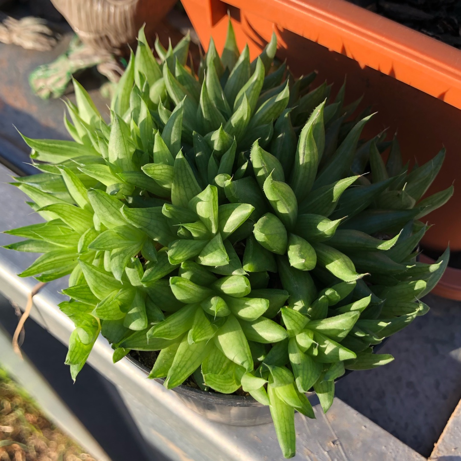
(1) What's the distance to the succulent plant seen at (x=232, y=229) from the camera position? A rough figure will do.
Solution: I'd estimate 0.30 meters.
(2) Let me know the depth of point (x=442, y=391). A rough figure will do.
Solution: Looks like 0.44 meters.
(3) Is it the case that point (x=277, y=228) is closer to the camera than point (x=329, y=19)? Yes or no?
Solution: Yes
